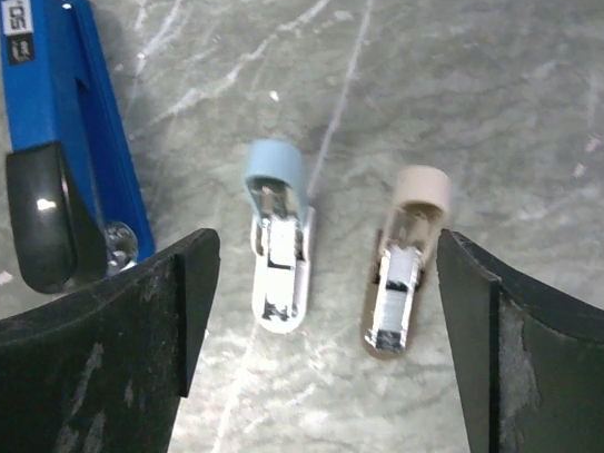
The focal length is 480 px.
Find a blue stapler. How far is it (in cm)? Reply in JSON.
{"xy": [82, 236], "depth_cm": 20.4}
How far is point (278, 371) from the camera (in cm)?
25.6
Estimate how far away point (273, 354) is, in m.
0.256
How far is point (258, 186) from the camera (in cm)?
18.9
